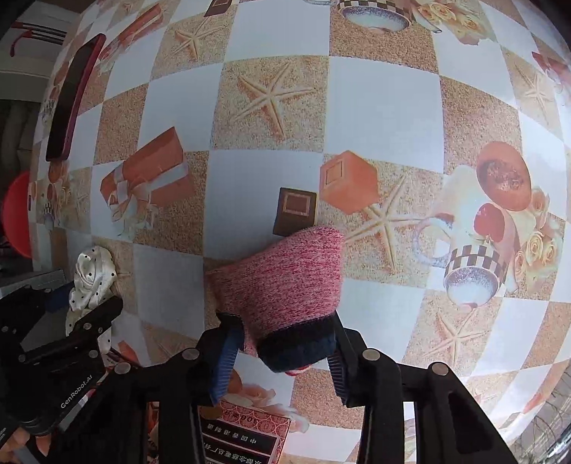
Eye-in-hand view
(1) Checking: how far is the point at x=271, y=276 from my camera right now (cm)? Digits only.
Solution: 9.4
(2) Which is further off, the point at x=266, y=65 or the point at x=275, y=290?
Solution: point at x=266, y=65
(3) Quick one: depth of the point at x=461, y=186 (cm)? Digits only.
Solution: 9.9
(4) What's the z-distance of the point at x=398, y=185 from the camera (cm)? Digits only.
Solution: 10.8
(5) Looking at this photo, what's the depth of the point at x=446, y=288 (cm)? Digits only.
Solution: 10.7
(6) Quick check: how far is the point at x=275, y=290 from the point at x=305, y=115 (cm)? Digits only.
Solution: 8.9
